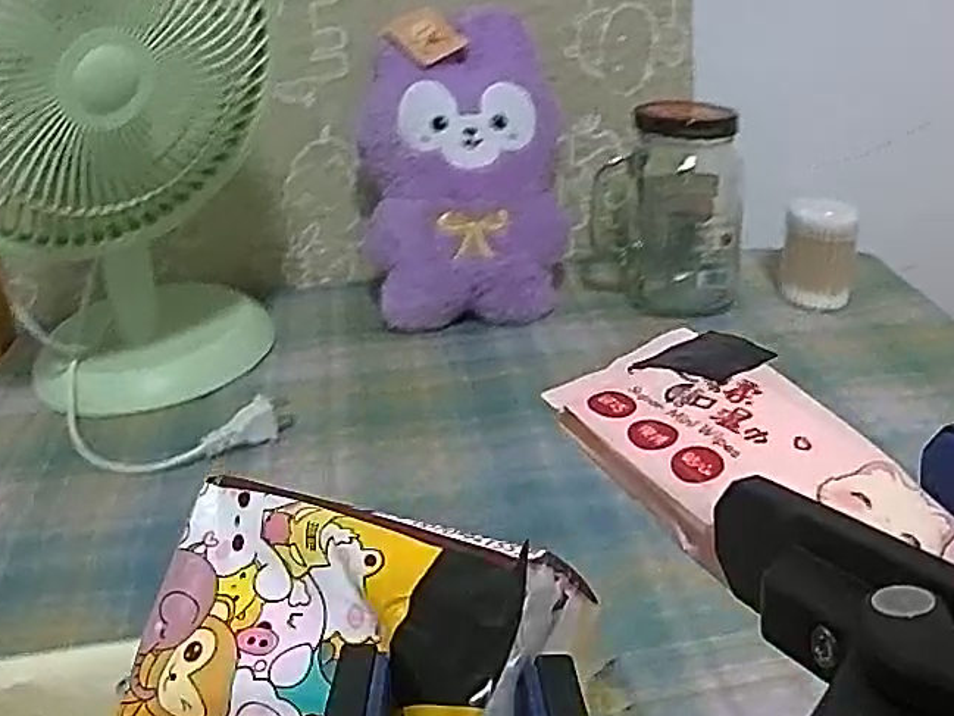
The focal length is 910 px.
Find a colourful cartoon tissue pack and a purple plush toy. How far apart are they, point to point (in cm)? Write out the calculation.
Colourful cartoon tissue pack: pixel (277, 582), depth ≈ 14.2 cm
Purple plush toy: pixel (456, 138), depth ≈ 57.0 cm
Gap across the image ≈ 22.2 cm
Depth gap = 57.0 - 14.2 = 42.8 cm
Straight-line distance = sqrt(gap across the image^2 + depth gap^2) = sqrt(22.2^2 + 42.8^2) = 48.2 cm
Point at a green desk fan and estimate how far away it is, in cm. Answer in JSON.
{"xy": [81, 46], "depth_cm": 39.6}
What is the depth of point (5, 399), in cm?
56.8
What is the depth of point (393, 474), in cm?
46.8
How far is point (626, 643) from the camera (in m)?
0.351
